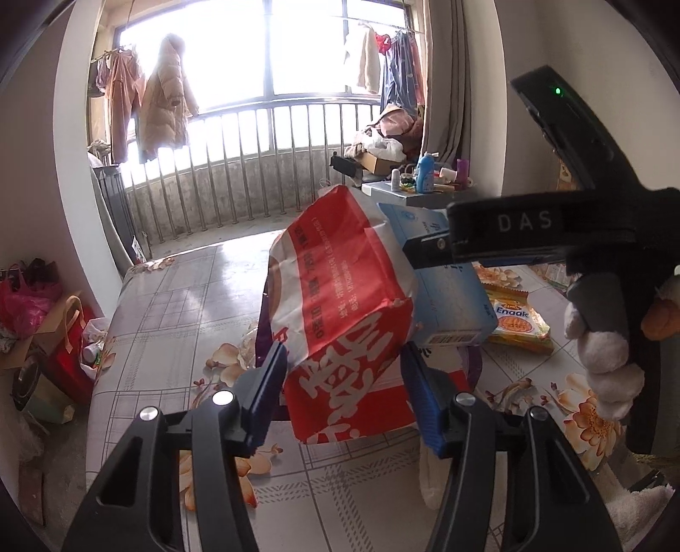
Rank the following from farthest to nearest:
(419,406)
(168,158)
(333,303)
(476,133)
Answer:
(168,158) → (476,133) → (333,303) → (419,406)

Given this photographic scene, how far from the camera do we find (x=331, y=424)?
113 millimetres

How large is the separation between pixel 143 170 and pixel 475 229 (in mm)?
2548

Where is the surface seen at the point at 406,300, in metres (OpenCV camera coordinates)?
(0.024, 0.005, 0.092)

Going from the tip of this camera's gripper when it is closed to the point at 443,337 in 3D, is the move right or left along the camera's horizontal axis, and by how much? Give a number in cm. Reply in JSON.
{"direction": "right", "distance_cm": 6.3}

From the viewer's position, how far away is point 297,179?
2.228m

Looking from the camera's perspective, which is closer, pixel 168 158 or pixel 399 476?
pixel 399 476

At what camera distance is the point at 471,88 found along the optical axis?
3.553 feet

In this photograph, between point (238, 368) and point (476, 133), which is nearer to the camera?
point (238, 368)

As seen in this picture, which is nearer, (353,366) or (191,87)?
(353,366)

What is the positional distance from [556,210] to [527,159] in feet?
5.455

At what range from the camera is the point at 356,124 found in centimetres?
209.6

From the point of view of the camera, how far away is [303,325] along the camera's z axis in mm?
109

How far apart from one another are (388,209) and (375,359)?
6.01 inches

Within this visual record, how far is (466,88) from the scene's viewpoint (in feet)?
3.629

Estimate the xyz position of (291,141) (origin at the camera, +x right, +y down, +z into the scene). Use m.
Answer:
(-0.424, -1.266, 2.019)

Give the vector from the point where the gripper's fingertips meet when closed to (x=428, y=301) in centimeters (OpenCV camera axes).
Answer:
(5.4, -2.5, 2.1)

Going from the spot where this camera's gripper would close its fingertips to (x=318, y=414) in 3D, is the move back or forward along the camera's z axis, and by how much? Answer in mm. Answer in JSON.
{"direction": "back", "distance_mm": 23}

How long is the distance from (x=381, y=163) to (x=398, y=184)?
0.537m

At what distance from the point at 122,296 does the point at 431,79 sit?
1.666m

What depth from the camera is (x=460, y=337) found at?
6.03 inches

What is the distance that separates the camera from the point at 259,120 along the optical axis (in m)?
1.820

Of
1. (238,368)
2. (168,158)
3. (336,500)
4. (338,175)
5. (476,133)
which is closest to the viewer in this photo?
(336,500)

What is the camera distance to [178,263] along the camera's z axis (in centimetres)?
44.2

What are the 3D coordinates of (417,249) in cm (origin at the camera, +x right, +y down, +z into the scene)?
(4.4, -2.0, 14.2)

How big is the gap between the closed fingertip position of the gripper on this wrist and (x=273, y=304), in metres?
0.042

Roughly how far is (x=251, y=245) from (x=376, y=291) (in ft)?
1.428
